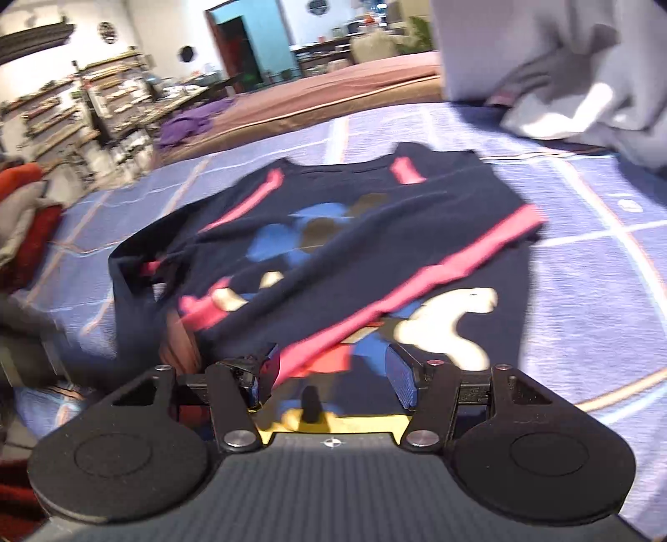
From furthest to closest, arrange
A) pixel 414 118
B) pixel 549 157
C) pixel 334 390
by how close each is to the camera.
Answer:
pixel 414 118
pixel 549 157
pixel 334 390

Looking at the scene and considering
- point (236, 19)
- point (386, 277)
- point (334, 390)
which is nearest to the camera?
point (334, 390)

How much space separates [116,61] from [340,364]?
15.768ft

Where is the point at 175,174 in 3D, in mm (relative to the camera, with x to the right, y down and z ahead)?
(-358, -224, 615)

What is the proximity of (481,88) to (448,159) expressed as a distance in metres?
0.201

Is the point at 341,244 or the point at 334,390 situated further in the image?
the point at 341,244

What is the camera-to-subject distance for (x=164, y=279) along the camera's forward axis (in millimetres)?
329

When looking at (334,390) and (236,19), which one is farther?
(236,19)

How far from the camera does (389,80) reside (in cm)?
88.3

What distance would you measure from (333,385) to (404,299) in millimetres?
82

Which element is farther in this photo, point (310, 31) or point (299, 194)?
point (310, 31)

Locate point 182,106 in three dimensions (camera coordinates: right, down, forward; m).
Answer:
(-1.586, -1.751, 2.664)

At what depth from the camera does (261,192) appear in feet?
1.360

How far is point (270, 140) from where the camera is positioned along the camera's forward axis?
0.584m

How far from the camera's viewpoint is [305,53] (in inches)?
144.92

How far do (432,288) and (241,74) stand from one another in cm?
478.6

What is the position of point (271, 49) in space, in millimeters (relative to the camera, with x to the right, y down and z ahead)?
(-927, -3315, 3683)

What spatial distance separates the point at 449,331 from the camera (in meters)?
0.199

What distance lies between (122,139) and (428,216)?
392.5cm

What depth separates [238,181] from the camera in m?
0.451

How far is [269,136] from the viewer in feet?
3.057

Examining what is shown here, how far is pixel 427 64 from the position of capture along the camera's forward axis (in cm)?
89.9

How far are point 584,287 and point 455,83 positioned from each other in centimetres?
39.3
